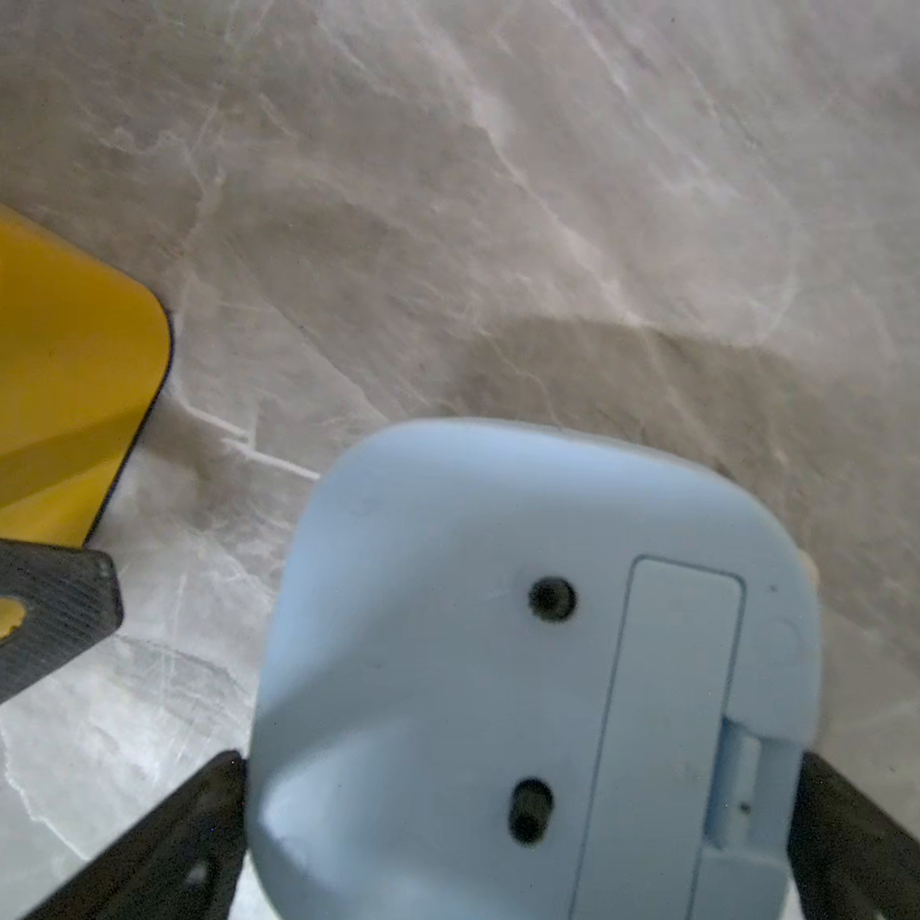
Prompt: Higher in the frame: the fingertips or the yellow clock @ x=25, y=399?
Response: the yellow clock @ x=25, y=399

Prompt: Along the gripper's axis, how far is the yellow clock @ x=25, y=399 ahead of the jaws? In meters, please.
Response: 0.044 m

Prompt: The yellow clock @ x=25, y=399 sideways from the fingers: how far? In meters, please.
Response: left by 0.104 m

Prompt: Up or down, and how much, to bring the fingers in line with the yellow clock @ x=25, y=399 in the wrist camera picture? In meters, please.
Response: up by 0.051 m

